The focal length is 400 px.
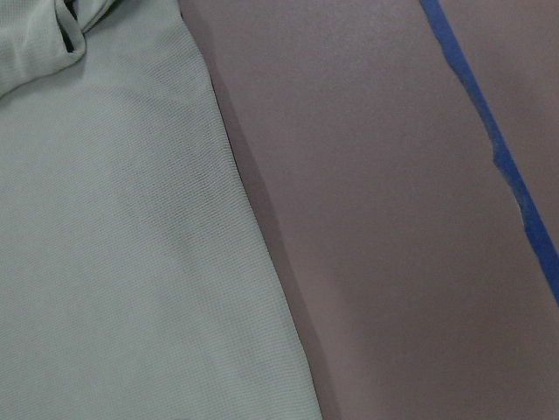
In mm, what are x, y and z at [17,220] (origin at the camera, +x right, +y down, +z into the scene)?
(-200, 9, 307)

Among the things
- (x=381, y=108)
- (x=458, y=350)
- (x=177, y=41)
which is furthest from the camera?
(x=177, y=41)

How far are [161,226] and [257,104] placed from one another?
10.5cm

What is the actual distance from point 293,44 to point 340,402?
0.738 feet

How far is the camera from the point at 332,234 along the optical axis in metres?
0.247

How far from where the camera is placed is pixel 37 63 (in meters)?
0.312

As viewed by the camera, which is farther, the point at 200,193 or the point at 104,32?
the point at 104,32

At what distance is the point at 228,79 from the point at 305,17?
0.065 m

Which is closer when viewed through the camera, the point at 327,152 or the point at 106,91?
the point at 327,152

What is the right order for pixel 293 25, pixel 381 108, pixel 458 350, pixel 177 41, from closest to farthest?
pixel 458 350, pixel 381 108, pixel 293 25, pixel 177 41

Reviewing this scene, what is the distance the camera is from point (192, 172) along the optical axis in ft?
0.902

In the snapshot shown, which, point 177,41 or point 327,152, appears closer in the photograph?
point 327,152

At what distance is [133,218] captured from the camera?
0.282 m

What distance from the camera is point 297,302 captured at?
9.78 inches

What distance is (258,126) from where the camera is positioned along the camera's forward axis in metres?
0.267

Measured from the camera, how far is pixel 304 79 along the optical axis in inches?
10.30

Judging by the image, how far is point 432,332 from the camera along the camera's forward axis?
226 millimetres

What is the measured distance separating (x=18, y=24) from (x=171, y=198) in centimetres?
20.2

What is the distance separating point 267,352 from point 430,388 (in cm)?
9.4

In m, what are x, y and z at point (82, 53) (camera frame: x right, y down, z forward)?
(-0.152, -0.119, 0.309)

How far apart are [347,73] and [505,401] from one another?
207 millimetres

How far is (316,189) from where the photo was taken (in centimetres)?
25.2

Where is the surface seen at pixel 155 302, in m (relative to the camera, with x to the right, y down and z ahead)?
(-0.084, 0.063, 0.272)
